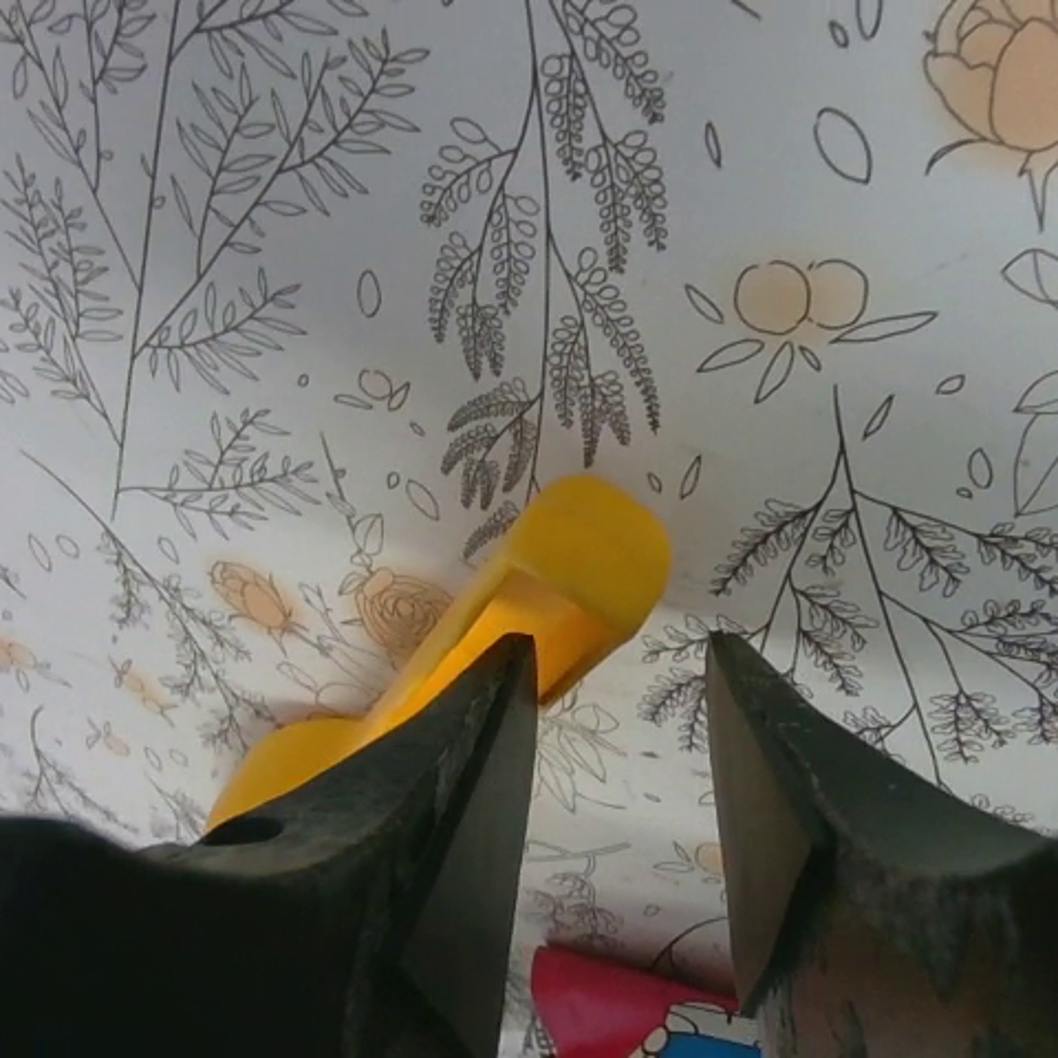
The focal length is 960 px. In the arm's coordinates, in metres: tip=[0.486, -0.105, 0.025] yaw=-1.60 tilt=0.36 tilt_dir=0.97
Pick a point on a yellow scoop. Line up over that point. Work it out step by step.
Yellow scoop: pixel (567, 585)
Where the gripper would land: (630, 636)
Error right in the picture ≈ -0.010 m
Error up in the picture ≈ 0.010 m
Picture right, in the arm's axes = (cos(yaw), sin(yaw)) = (cos(-1.60), sin(-1.60)) = (-0.029, -1.000)
Picture up, in the arm's axes = (-sin(yaw), cos(yaw)) = (1.000, -0.029)
Move = error right * picture right + error up * picture up = -0.010 * (-0.029, -1.000) + 0.010 * (1.000, -0.029) = (0.010, 0.010) m
Target = tip + move = (0.486, -0.105) + (0.010, 0.010) = (0.496, -0.095) m
Distance to move = sqrt(0.010^2 + 0.010^2) = 0.014 m
Already lined up (within 0.02 m)? 0.014 < 0.02, so yes
